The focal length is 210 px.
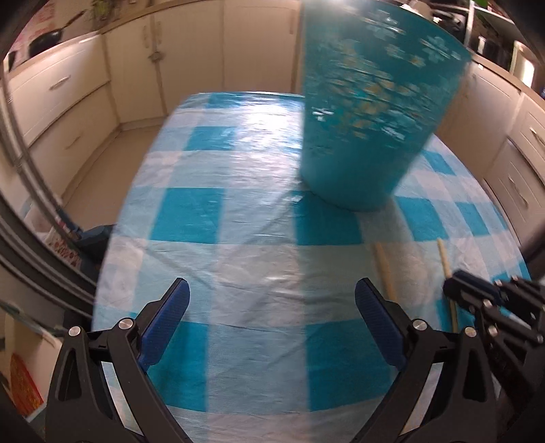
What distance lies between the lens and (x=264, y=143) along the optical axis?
224mm

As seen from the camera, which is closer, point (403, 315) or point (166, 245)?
point (403, 315)

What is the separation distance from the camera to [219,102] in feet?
0.931

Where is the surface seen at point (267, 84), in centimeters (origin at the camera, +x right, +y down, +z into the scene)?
(-1.8, -71.3, 92.4)

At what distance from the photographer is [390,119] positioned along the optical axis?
0.097 m

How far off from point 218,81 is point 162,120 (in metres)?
0.435

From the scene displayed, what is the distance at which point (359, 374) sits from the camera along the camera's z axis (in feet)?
0.304

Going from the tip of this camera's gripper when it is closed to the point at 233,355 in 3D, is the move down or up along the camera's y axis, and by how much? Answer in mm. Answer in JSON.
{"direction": "down", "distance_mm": 41}

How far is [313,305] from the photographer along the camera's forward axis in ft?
0.401

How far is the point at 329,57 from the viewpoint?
0.295 feet

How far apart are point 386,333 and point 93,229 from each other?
0.546 m

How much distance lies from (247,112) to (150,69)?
1042 mm

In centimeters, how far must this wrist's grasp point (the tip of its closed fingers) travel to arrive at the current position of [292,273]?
1.5

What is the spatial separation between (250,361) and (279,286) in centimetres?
5.1

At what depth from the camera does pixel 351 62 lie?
0.083 metres

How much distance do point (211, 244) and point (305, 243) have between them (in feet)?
0.221

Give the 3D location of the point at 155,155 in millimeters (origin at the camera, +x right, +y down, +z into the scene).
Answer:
(-130, -74, 203)

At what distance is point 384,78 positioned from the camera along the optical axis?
79mm

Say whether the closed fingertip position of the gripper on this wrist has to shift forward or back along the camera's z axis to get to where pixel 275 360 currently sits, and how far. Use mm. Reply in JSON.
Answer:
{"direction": "back", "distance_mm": 31}

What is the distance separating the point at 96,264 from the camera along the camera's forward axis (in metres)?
0.420

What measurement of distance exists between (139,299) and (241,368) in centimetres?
7.9

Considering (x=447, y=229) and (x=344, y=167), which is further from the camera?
(x=447, y=229)

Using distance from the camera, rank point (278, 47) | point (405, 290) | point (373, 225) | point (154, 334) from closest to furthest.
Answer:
1. point (154, 334)
2. point (405, 290)
3. point (373, 225)
4. point (278, 47)

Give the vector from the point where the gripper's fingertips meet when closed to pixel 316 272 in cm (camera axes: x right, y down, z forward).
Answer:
(3.1, -0.1, 0.6)

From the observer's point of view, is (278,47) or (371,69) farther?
(278,47)

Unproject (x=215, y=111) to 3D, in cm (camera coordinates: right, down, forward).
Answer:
(-8.0, -15.9, 26.7)

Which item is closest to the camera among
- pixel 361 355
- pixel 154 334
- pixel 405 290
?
pixel 154 334
